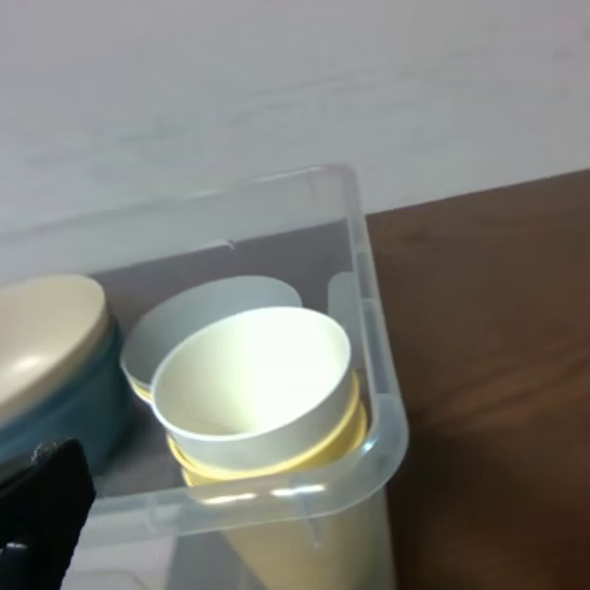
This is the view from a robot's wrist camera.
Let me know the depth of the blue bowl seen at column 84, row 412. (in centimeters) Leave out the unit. 31.2
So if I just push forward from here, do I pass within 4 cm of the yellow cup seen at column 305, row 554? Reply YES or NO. NO
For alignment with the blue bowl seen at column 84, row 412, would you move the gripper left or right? left
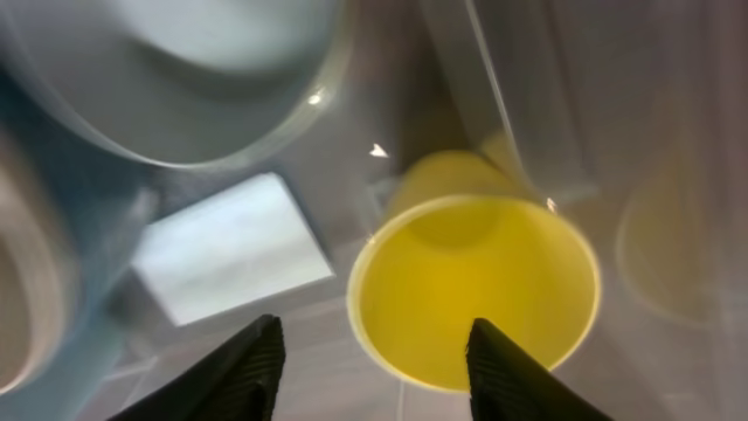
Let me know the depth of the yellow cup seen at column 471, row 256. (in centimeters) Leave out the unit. 19.3
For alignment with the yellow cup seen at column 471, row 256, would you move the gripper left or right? right
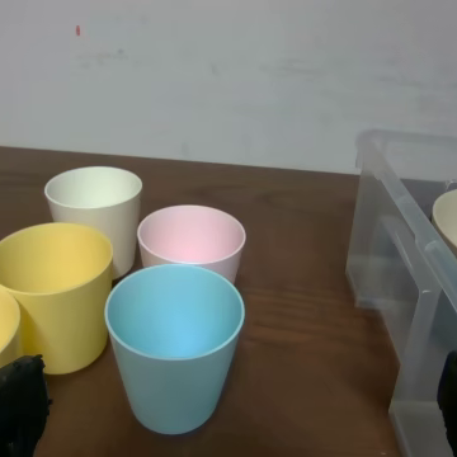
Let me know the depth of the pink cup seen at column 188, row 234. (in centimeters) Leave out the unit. 33.4
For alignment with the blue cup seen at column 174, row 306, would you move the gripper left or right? left
